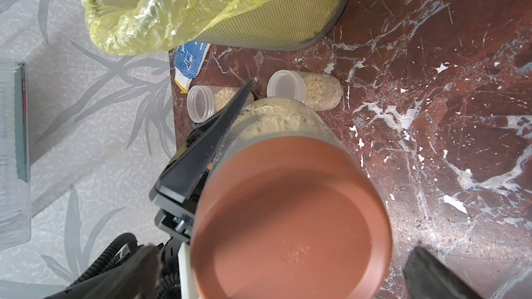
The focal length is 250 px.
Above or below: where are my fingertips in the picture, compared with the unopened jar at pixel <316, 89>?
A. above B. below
B. below
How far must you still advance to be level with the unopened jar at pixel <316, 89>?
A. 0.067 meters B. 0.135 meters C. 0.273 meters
C. 0.273 meters
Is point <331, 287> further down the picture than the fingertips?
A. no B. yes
B. yes
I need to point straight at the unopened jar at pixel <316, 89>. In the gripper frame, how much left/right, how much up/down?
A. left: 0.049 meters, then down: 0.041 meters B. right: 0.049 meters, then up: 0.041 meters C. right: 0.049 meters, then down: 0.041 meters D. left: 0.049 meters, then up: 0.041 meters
C. right: 0.049 meters, then down: 0.041 meters
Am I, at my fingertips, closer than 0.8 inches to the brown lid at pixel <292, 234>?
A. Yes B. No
A. Yes
